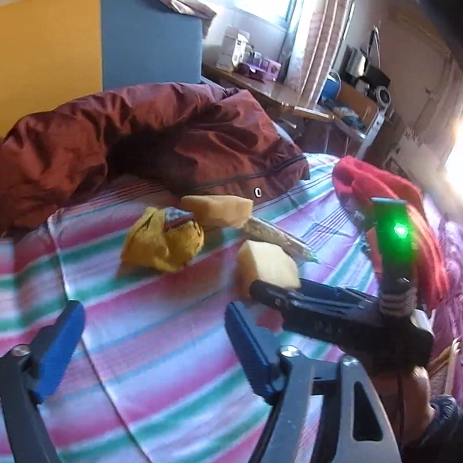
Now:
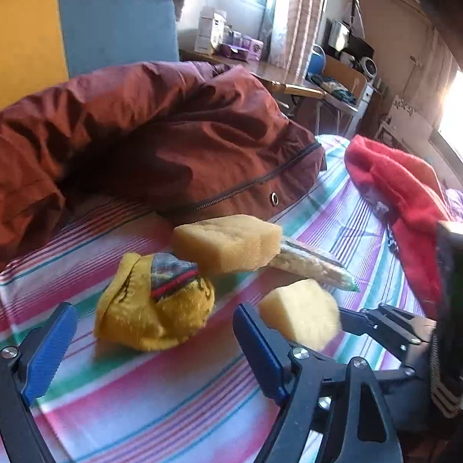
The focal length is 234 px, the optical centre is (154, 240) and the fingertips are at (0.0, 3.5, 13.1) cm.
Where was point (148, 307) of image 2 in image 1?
[160, 234]
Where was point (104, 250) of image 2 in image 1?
[131, 209]
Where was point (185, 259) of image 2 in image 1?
[186, 211]
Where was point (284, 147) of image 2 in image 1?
[272, 157]
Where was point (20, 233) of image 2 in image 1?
[75, 187]
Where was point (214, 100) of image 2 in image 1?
[220, 116]
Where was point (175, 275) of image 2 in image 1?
[179, 217]
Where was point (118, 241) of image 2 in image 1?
[141, 205]
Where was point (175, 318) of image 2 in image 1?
[177, 243]
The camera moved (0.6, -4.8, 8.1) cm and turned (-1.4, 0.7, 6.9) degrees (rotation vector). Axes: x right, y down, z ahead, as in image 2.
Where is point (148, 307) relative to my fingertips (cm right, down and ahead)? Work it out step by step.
In image 1: (160, 234)
Lens distortion: small
Without the rotation = (160, 234) rotated by (1.4, -0.7, -6.9) degrees = (156, 228)
Shift in y = 228 − 307 = -79 px
Pixels from centre = 228 − 240 = -12 px
Depth = (focal length × move down − pixels from centre × move ahead) ÷ shift = (234 × (-4.8) − (-12) × 8.1) ÷ (-79) = (-1123.2 − (-97.2)) ÷ (-79) = -1026 ÷ (-79) = 13.0 cm
Right of the camera = (x − centre x) × depth ÷ focal length = (148 − 154) × 13.0 ÷ 234 = -0.3 cm
Down from the camera = (y − centre y) × depth ÷ focal length = (307 − 240) × 13.0 ÷ 234 = 3.7 cm
From the fingertips = (right, down, depth) − fingertips = (-0.3, 3.7, 13.0) − (0.0, 3.5, 13.1) = (-0.3, 0.2, -0.1) cm
If I closed now, would that point be between the fingertips? yes
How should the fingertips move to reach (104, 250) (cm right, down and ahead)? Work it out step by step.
In image 1: (131, 209)
Lens distortion: small
Without the rotation = (131, 209) rotated by (1.4, -0.7, -6.9) degrees = (124, 206)
Shift in y = 206 − 250 = -44 px
Pixels from centre = 206 − 240 = -34 px
Depth = (focal length × move down − pixels from centre × move ahead) ÷ shift = (234 × (-4.8) − (-34) × 8.1) ÷ (-44) = (-1123.2 − (-275.4)) ÷ (-44) = -847.8 ÷ (-44) = 19.3 cm
Right of the camera = (x − centre x) × depth ÷ focal length = (104 − 154) × 19.3 ÷ 234 = -4.1 cm
Down from the camera = (y − centre y) × depth ÷ focal length = (250 − 240) × 19.3 ÷ 234 = 0.8 cm
From the fingertips = (right, down, depth) − fingertips = (-4.1, 0.8, 19.3) − (0.0, 3.5, 13.1) = (-4.1, -2.7, 6.2) cm
If I closed now, would that point be between the fingertips? no
